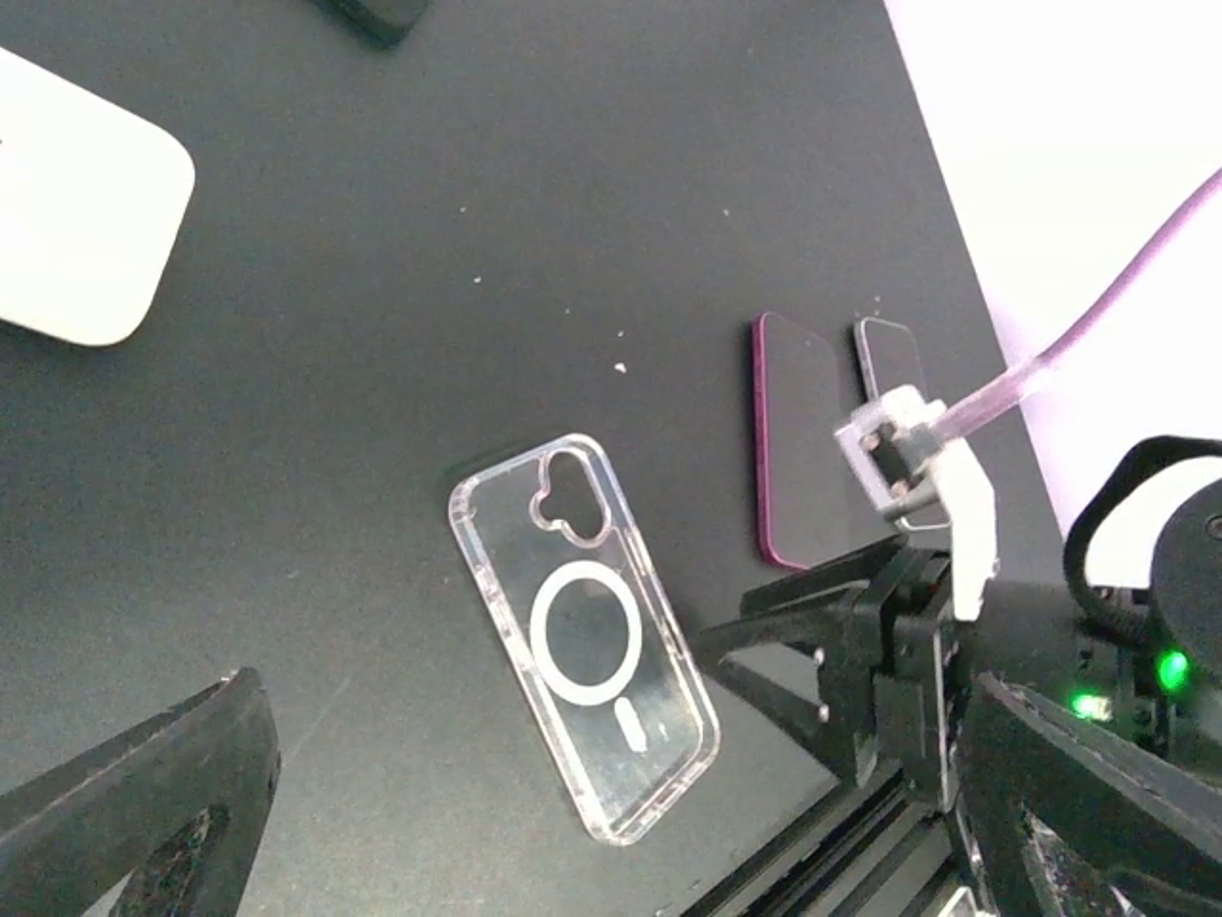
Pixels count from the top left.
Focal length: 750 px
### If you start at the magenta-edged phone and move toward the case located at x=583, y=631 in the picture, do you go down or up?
Down

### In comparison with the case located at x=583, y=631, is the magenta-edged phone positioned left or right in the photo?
Right

